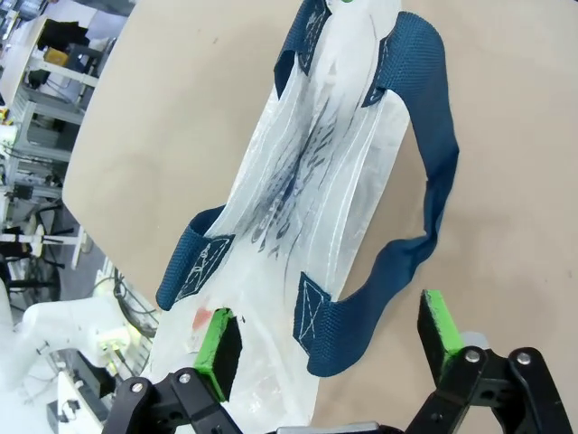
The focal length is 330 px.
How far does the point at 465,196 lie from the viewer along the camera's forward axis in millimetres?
296

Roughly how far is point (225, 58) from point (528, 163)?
1.391ft

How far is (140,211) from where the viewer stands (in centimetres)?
47.9

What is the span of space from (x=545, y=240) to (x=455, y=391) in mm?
278

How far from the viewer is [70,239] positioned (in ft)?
6.55

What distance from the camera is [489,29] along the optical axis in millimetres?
288

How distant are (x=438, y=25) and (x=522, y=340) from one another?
36.6 cm

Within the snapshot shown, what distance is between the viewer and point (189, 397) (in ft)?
0.29

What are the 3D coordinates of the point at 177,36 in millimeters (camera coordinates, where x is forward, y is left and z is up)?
(495, 201, 334)

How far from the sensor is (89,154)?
0.57 meters

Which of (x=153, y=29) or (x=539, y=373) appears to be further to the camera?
(x=153, y=29)

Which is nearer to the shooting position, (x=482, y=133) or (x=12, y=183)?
(x=482, y=133)

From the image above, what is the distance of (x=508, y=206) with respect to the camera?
0.907ft

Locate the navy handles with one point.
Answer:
[433,163]

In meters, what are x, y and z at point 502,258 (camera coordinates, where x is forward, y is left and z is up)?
(0.275, -0.211, -0.034)

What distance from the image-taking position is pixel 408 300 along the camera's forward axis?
0.31 meters

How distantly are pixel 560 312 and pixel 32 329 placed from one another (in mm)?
828

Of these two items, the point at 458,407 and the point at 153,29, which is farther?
the point at 153,29
